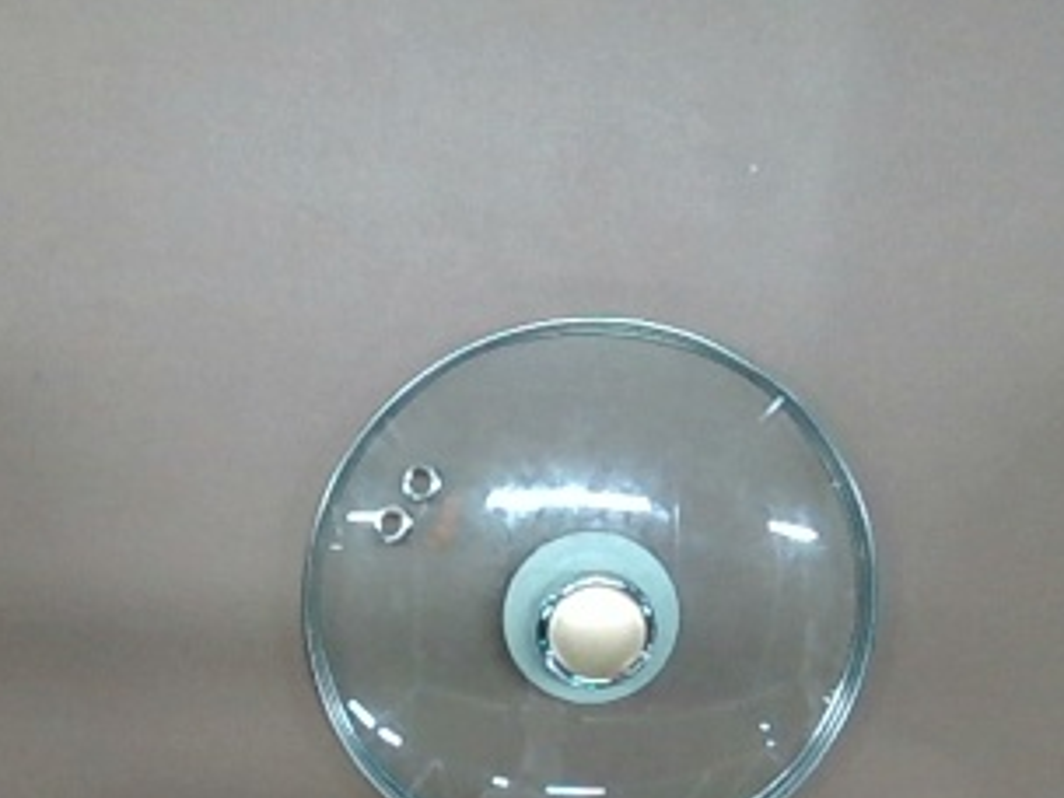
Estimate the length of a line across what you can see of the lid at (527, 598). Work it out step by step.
Actual size ≈ 23.9 cm
Edge pixels: (306, 598), (873, 598)
Size in the image = 873 − 306 = 567 px
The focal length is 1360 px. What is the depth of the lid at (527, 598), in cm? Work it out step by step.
Depth = focal length × actual size ÷ size in the image = 1360 × 23.9 ÷ 567 = 57.3 cm
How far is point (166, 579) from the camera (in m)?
0.581
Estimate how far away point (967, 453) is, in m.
0.558
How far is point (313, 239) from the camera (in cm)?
55.4
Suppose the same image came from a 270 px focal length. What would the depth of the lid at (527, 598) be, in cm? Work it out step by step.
Depth = focal length × actual size ÷ size in the image = 270 × 23.9 ÷ 567 = 11.4 cm
